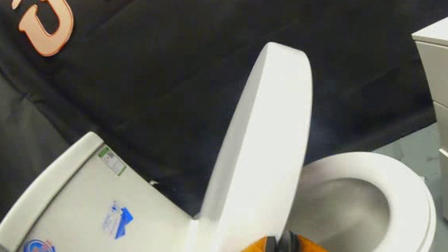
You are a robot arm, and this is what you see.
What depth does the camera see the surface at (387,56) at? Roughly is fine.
approximately 84 centimetres
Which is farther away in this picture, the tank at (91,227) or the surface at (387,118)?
the surface at (387,118)
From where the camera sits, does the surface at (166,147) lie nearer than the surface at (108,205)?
no
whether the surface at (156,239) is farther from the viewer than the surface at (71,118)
no
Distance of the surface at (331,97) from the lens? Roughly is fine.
approximately 98 centimetres
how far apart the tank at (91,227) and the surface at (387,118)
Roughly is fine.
approximately 117 centimetres
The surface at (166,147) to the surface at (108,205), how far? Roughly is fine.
approximately 77 centimetres
